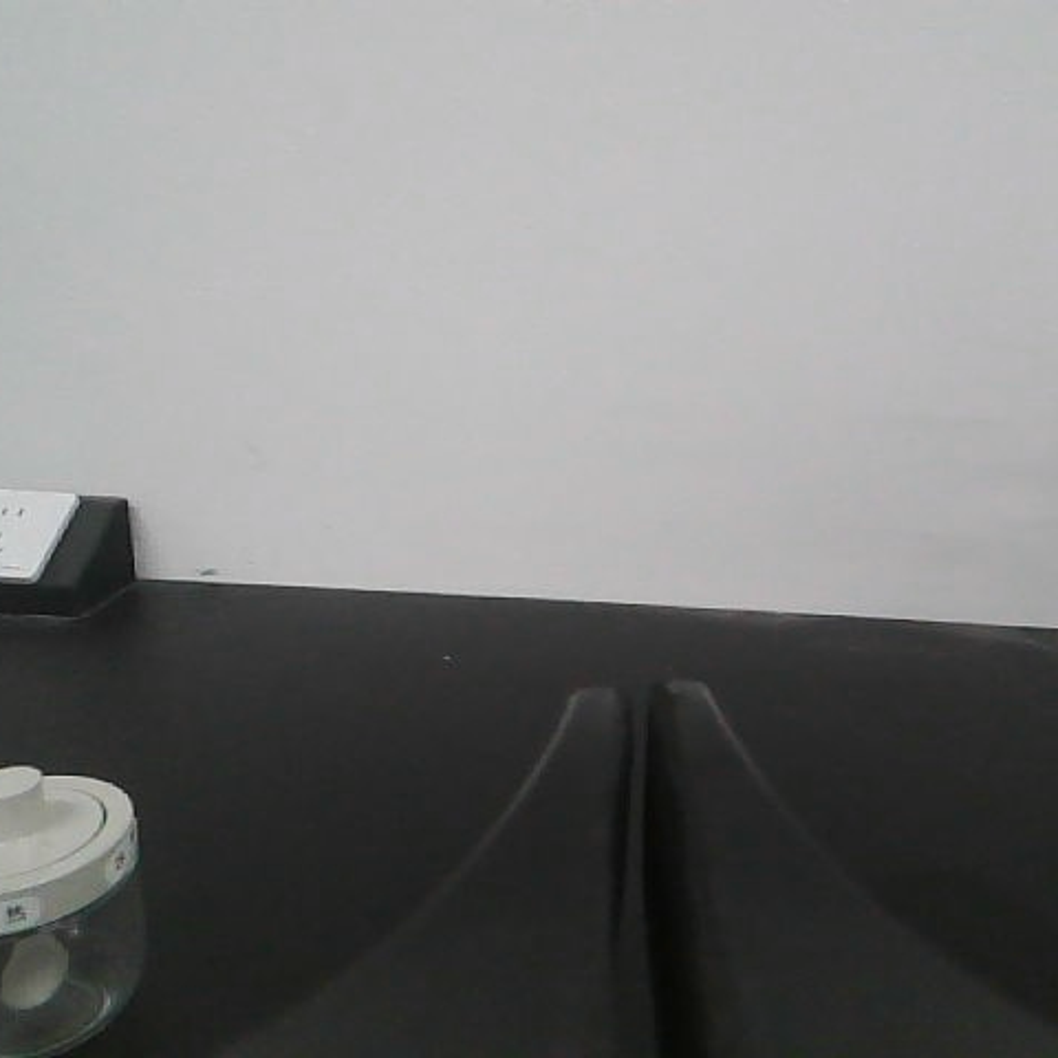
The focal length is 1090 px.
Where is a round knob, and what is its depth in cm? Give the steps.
Pixel: (12, 805)
Edges: (11, 768), (11, 840)
Size in pixels = 840 - 768 = 72 px
True size ≈ 2.6 cm
Distance = focal length * true size / size in pixels = 1090 * 2.6 / 72 = 39.4 cm
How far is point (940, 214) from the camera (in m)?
0.812
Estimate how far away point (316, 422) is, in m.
0.858
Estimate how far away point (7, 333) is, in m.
0.848
